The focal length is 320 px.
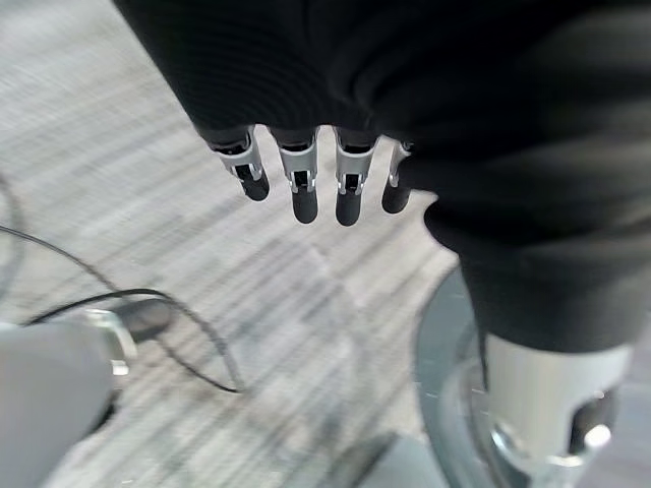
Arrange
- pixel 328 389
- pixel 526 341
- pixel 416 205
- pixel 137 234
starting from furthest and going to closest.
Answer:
pixel 416 205 → pixel 328 389 → pixel 137 234 → pixel 526 341

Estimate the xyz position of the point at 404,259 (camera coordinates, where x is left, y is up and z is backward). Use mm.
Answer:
(-164, 6, -726)

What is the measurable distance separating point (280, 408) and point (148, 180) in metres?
0.439

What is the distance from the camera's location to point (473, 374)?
15.26 inches

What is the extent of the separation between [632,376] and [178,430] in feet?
1.869

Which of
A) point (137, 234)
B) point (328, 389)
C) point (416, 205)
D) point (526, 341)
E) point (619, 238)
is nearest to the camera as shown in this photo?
point (619, 238)

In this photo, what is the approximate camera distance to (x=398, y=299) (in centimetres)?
70.8

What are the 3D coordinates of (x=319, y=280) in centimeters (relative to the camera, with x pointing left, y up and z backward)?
(2.5, -3.5, -62.0)

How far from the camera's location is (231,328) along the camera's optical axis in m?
0.538

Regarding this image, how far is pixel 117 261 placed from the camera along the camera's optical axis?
47.0 centimetres

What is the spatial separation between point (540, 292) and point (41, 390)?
0.285 meters

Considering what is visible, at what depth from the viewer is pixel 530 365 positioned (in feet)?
0.256

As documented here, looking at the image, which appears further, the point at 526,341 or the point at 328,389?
the point at 328,389

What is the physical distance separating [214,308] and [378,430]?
420 millimetres

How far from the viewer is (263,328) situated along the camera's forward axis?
1.847 feet

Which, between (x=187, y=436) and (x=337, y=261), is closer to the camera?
(x=187, y=436)

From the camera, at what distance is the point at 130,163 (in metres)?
0.486

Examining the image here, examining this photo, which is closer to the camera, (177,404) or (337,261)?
(177,404)

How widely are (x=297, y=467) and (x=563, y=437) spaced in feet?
1.972

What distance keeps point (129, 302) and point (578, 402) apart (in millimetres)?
535

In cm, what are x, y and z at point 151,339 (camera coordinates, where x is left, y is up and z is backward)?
(27.5, -11.6, -48.3)

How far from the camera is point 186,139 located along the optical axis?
524 mm

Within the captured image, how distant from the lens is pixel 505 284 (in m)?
0.066
